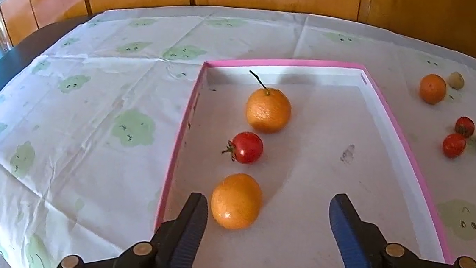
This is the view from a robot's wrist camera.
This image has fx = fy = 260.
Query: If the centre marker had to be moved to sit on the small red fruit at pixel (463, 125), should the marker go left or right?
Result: Right
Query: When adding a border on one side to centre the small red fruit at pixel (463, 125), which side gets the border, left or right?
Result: Right
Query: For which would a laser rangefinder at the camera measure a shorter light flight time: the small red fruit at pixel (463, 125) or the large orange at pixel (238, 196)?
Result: The large orange
